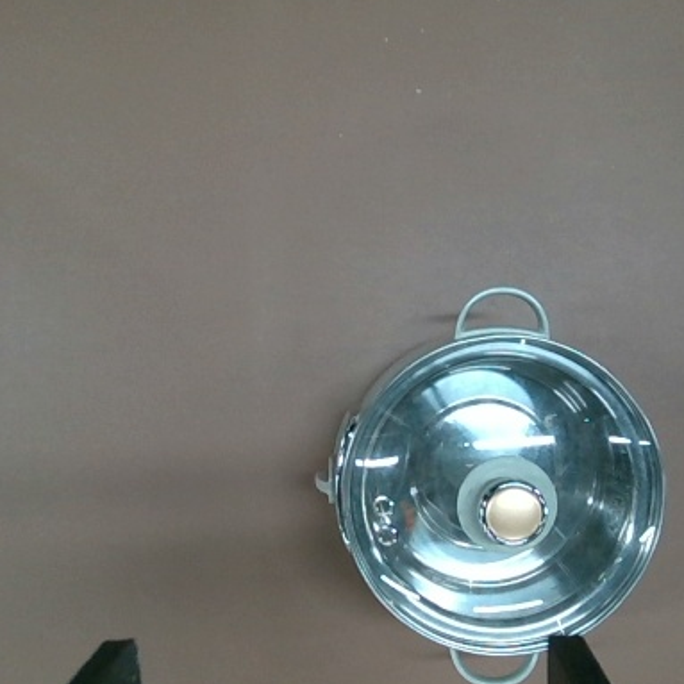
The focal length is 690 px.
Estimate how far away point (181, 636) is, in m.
0.656
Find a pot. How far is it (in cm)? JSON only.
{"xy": [508, 492], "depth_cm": 46.3}
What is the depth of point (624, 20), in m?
0.626
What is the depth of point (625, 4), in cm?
62.6
